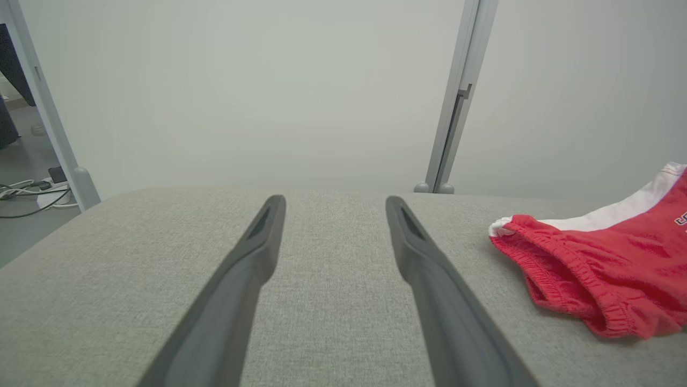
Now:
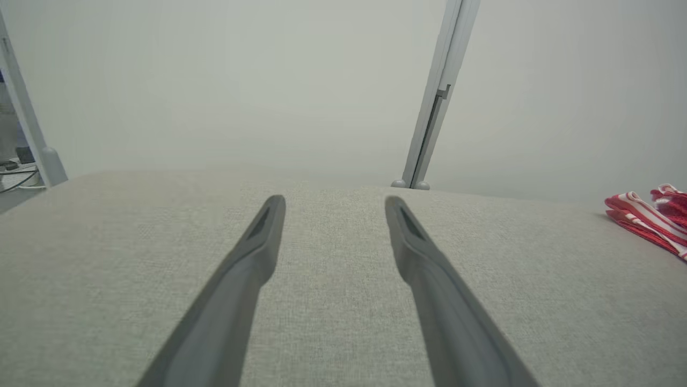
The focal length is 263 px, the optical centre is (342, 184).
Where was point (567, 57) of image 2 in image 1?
[594, 48]
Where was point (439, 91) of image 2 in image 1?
[460, 91]
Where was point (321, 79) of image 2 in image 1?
[339, 87]
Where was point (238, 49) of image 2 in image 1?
[256, 62]
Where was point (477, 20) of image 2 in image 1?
[498, 17]
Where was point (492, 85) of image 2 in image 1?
[516, 82]
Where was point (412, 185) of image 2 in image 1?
[436, 187]
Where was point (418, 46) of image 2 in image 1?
[437, 47]
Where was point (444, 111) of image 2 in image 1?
[466, 111]
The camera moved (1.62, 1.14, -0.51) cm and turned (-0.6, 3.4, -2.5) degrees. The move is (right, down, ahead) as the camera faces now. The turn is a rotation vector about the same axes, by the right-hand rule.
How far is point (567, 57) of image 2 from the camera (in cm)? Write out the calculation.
Match in image 1: (594, 48)
Lens distortion: too large to triangulate
Estimated depth ≈ 60.0 cm
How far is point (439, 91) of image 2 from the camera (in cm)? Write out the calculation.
Match in image 1: (460, 91)
Lens distortion: small
Corrected for the turn = (460, 91) rotated by (0.6, -3.4, 2.5) degrees = (446, 95)
Disparity in x = 446 − 439 = 7 px, too small to triangulate
Estimated depth ≈ 65.1 cm
